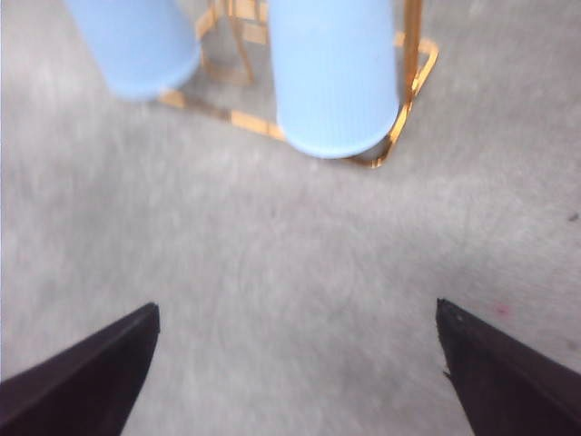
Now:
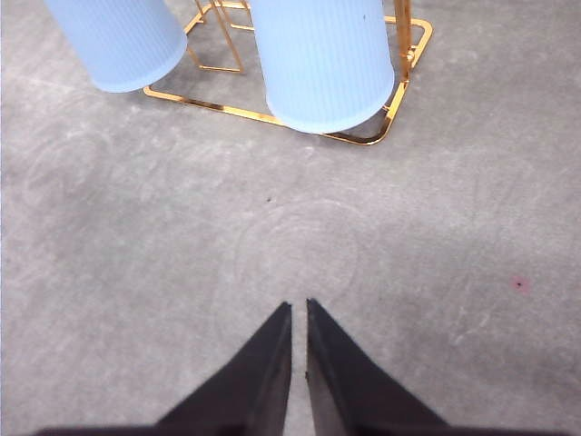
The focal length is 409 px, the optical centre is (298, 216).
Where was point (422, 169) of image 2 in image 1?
[419, 195]
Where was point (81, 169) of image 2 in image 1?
[91, 170]
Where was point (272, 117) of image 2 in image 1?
[280, 134]
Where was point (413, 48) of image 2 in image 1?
[417, 76]
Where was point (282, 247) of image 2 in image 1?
[284, 262]
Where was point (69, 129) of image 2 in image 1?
[80, 127]
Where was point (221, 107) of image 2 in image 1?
[230, 119]
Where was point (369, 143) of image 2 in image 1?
[371, 166]
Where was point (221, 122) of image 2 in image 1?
[230, 134]
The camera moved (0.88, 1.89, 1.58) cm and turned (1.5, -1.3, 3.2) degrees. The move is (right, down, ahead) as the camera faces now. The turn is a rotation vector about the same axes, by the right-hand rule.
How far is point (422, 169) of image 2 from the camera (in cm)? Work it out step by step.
Same point in image 1: (419, 195)
Lens distortion: small
Without the rotation = (419, 195) rotated by (-1.5, 1.3, -3.2) degrees = (428, 199)
Disparity in y = 199 − 169 = 30 px
Pixels from centre = 199 − 216 = -17 px
Depth = (focal length × move down − pixels from centre × move ahead) / disparity = (409 × 1.89 − (-17) × 1.58) / 30 = (773.01 − (-26.86)) / 30 = 799.87 / 30 = 26.7 cm
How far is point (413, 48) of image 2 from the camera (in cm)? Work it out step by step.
Same point in image 1: (417, 76)
Lens distortion: small
Without the rotation = (417, 76) rotated by (-1.5, 1.3, -3.2) degrees = (418, 80)
Disparity in y = 80 − 48 = 32 px
Pixels from centre = 80 − 216 = -136 px
Depth = (focal length × move down − pixels from centre × move ahead) / disparity = (409 × 1.89 − (-136) × 1.58) / 32 = (773.01 − (-214.88)) / 32 = 987.89 / 32 = 30.9 cm
